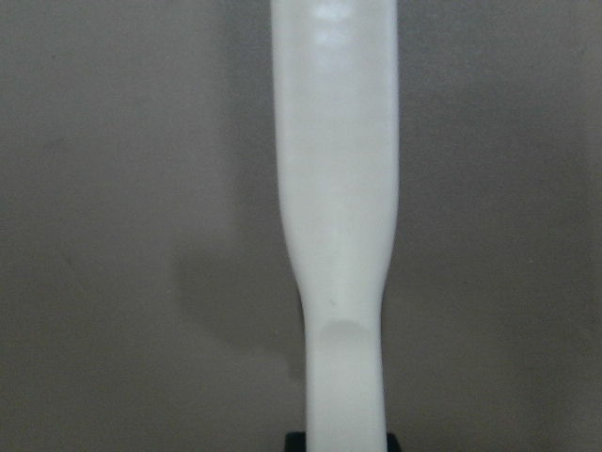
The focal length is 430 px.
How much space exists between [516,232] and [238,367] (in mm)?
142

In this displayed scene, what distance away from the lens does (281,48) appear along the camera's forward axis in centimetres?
14.4

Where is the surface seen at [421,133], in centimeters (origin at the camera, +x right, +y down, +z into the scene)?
(5.3, -4.0, 19.2)

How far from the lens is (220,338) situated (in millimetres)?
209

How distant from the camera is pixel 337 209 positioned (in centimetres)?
13.9

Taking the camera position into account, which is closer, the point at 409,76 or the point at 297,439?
the point at 297,439

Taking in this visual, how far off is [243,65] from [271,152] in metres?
0.04

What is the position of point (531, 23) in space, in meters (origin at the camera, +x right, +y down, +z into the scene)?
(0.098, -0.086, 0.184)

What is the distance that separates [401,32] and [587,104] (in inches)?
3.33

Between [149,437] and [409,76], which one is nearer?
[409,76]

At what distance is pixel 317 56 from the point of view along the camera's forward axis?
0.459 ft

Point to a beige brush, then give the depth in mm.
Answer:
[333,189], 139 mm

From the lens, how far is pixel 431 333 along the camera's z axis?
0.20 m

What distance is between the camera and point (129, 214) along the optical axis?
0.21m

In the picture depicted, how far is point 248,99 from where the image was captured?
0.653ft

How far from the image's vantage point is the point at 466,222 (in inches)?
7.60

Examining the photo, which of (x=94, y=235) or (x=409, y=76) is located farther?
(x=94, y=235)
